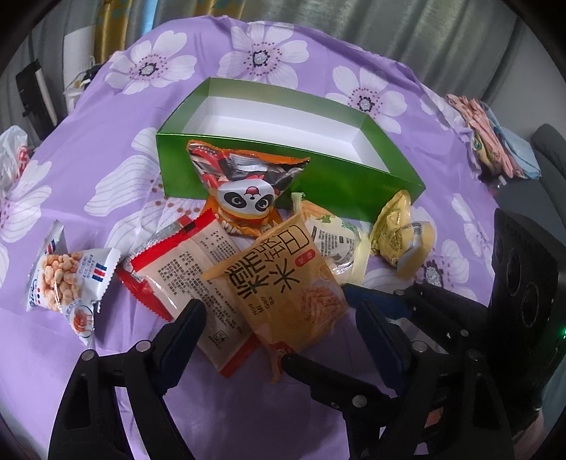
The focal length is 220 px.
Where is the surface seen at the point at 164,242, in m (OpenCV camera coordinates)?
(-0.076, 0.000, 0.128)

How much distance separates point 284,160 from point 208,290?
94 mm

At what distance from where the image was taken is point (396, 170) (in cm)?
24.9

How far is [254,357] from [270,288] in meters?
0.055

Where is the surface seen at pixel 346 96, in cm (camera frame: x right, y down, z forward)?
(17.4, -38.7, 46.6)

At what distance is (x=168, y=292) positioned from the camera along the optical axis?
0.385 feet

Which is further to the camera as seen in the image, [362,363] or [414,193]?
[414,193]

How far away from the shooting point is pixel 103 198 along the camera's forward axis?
166 mm

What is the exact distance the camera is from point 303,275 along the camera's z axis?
0.132 m

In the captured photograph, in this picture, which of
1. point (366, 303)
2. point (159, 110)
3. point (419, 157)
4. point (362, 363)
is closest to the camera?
point (366, 303)

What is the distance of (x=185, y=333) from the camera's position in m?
0.084

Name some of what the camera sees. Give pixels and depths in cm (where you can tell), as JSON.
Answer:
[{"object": "white plastic bag", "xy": [11, 149]}, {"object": "cream packet", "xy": [332, 241], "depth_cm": 17.4}, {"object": "red-and-white packet", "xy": [184, 268], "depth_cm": 12.7}, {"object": "yellow packet", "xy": [399, 233], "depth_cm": 18.8}, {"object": "empty green box", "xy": [339, 176], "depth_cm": 18.8}, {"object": "orange rice-cracker packet", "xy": [283, 293], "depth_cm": 12.1}]

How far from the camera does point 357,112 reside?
31.2 cm

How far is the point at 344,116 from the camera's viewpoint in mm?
319

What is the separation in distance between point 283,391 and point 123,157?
288mm

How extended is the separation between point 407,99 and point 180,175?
0.641 m

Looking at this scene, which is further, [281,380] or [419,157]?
[419,157]

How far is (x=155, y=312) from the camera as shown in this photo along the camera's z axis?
120mm
